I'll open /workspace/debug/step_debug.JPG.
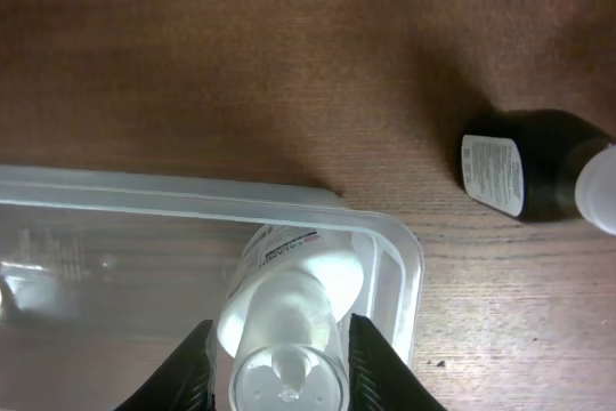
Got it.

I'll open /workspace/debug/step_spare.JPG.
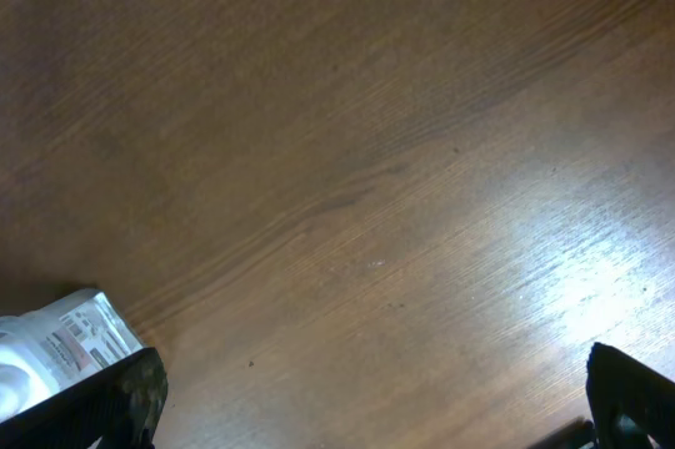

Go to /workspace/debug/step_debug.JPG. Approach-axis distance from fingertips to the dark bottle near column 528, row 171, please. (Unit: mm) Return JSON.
{"estimate_mm": 71}
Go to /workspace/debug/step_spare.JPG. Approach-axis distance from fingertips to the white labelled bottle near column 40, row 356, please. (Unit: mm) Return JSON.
{"estimate_mm": 134}
